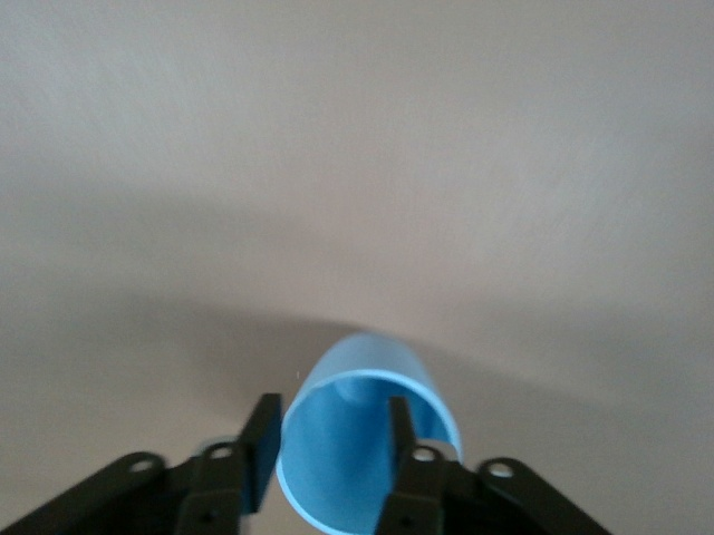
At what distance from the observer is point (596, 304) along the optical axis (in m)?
0.27

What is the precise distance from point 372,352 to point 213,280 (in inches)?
4.49

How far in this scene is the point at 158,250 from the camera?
0.27m

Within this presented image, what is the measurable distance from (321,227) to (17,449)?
259mm

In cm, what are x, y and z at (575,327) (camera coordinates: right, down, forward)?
(13.5, 3.5, 27.1)

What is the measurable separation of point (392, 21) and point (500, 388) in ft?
0.76

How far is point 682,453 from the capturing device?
284mm

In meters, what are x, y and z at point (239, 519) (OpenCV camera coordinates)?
(-0.024, 0.049, 0.085)

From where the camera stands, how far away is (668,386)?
0.906 ft

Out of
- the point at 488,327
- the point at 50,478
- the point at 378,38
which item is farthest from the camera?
the point at 50,478

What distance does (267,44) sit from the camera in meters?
0.25

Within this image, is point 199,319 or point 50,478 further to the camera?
point 50,478

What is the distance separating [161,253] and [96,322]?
0.06 m

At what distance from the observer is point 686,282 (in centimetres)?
26.5

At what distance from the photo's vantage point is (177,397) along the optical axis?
0.28 meters

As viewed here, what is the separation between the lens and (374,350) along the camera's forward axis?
23.2 cm

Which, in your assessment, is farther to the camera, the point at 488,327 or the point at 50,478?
the point at 50,478

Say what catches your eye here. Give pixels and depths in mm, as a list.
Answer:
- small light-blue smooth plastic cup (358, 445): 244 mm
